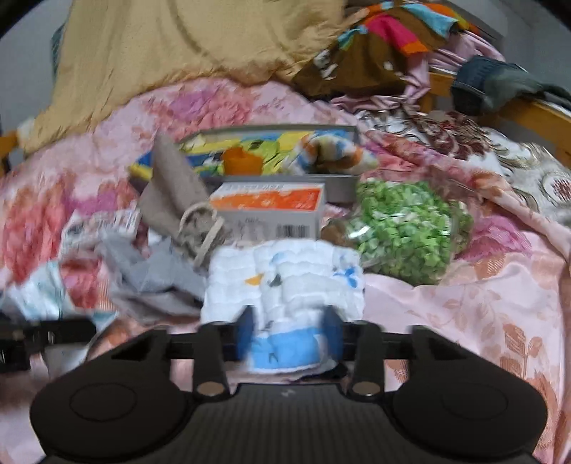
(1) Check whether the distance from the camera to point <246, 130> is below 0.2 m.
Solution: No
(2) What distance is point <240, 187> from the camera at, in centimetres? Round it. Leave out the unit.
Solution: 29
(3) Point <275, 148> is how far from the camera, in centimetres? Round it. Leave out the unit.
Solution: 46
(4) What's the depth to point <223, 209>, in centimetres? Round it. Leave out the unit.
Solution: 25
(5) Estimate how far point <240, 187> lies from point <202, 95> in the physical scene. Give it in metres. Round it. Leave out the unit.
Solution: 0.52
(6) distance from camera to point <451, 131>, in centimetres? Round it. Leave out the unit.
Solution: 33
